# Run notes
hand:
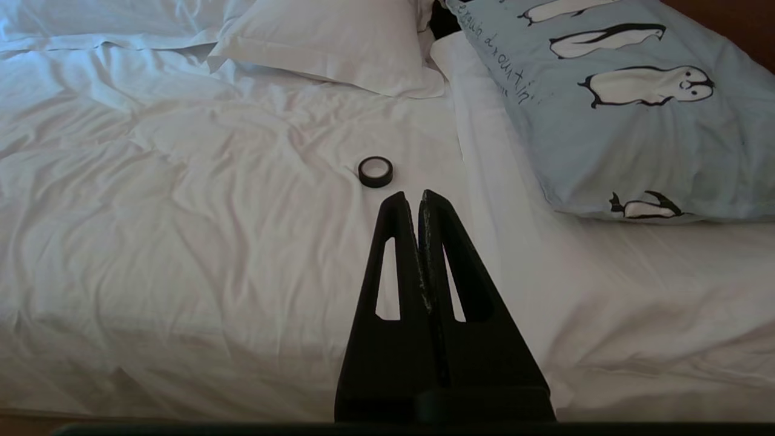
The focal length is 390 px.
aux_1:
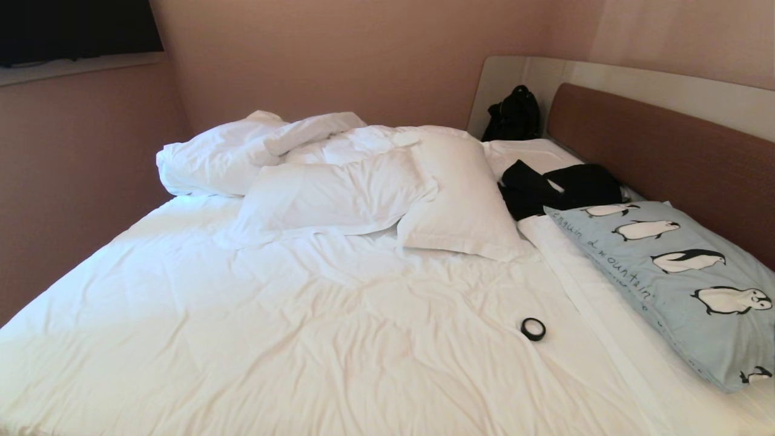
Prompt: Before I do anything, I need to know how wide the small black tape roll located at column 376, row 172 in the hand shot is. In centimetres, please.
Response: 5.5 cm

